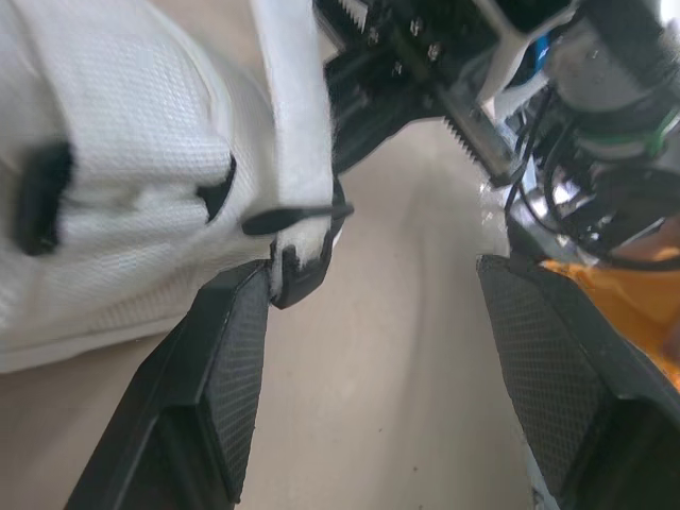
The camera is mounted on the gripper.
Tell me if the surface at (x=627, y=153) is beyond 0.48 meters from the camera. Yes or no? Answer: No.
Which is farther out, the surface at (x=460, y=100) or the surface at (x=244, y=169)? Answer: The surface at (x=460, y=100).
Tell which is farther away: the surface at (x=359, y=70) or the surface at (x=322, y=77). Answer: The surface at (x=359, y=70).
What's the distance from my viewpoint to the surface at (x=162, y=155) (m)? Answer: 0.067 meters.
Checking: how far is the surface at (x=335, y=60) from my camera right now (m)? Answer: 0.140 meters.
